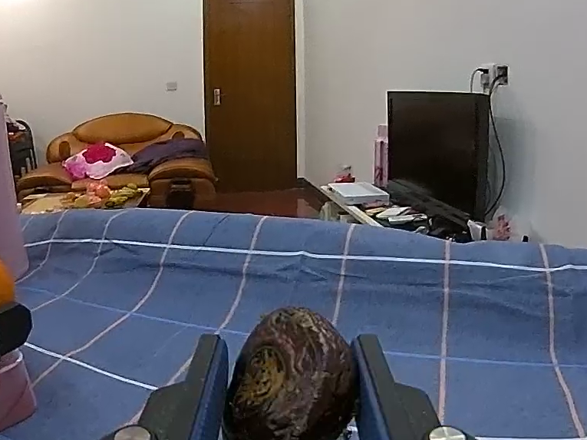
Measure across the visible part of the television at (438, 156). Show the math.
Actual size: about 47.6 cm
Edges: (438, 212), (439, 92)
Size in the image = sqrt((439 - 438)^2 + (212 - 92)^2) = 120 px
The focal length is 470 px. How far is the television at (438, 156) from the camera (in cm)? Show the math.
Distance from the camera = focal length * actual size / size in the image = 470 * 47.6 / 120 = 186.4 cm
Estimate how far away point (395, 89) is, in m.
2.472
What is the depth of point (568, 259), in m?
0.351
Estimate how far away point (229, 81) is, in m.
4.319
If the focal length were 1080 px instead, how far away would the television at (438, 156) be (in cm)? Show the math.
Distance from the camera = focal length * actual size / size in the image = 1080 * 47.6 / 120 = 428.4 cm
